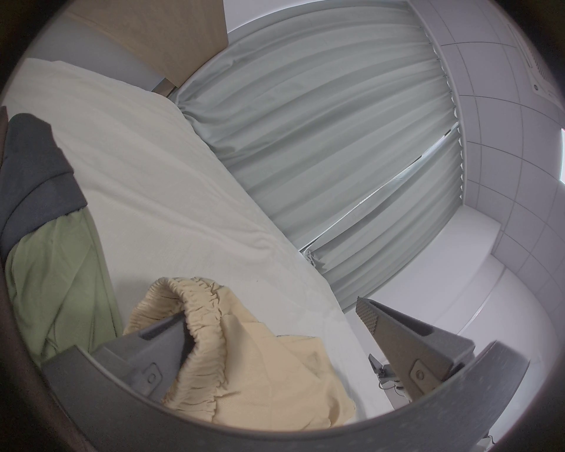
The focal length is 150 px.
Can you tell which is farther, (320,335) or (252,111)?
(252,111)

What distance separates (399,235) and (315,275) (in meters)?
1.131

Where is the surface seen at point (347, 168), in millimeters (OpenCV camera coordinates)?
(465, -416, 1002)

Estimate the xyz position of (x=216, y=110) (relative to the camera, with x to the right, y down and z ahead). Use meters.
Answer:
(-0.372, -0.652, 0.687)

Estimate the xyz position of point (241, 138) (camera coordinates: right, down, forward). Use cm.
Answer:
(-23.3, -50.1, 78.3)

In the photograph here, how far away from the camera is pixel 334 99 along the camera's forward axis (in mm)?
756

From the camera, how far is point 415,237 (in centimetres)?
150.3

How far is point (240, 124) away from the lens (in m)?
0.760

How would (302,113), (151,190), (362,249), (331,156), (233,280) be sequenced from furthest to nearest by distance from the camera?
(362,249) → (331,156) → (302,113) → (233,280) → (151,190)

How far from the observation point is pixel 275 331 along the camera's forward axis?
0.264 metres

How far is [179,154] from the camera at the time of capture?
0.372 metres

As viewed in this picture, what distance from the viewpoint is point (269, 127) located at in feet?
2.571

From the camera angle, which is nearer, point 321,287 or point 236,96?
point 236,96

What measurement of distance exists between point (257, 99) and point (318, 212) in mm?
858

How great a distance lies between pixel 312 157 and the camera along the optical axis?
0.933 meters

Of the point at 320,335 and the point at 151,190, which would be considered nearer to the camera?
the point at 151,190

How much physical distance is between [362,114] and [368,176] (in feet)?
1.513

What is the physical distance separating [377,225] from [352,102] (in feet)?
3.431

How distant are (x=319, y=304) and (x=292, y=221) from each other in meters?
0.631

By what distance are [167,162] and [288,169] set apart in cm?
76.2

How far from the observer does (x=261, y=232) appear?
2.167 ft

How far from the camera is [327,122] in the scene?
836 millimetres

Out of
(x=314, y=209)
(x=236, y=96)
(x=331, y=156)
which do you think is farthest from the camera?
(x=314, y=209)
